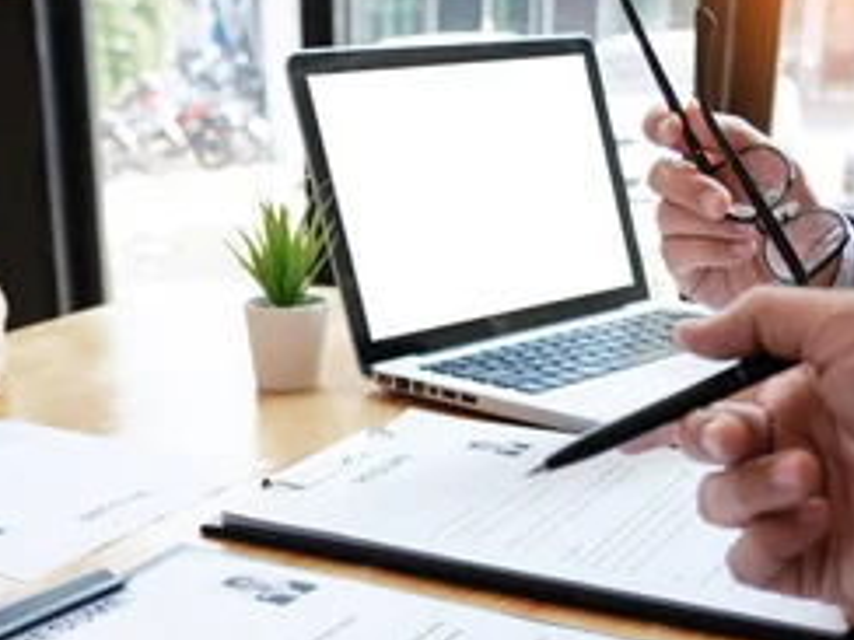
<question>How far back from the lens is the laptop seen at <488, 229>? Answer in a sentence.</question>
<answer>The depth of the laptop seen at <488, 229> is 1029 mm.</answer>
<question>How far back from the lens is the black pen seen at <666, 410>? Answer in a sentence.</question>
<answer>The depth of the black pen seen at <666, 410> is 608 mm.</answer>
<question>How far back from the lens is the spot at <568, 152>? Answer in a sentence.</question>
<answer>The depth of the spot at <568, 152> is 1086 mm.</answer>
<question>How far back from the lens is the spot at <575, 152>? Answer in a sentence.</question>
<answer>The depth of the spot at <575, 152> is 1089 mm.</answer>
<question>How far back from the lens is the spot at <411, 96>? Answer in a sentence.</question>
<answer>The depth of the spot at <411, 96> is 1015 mm.</answer>
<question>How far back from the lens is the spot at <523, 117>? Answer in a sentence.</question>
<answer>The depth of the spot at <523, 117> is 1066 mm.</answer>
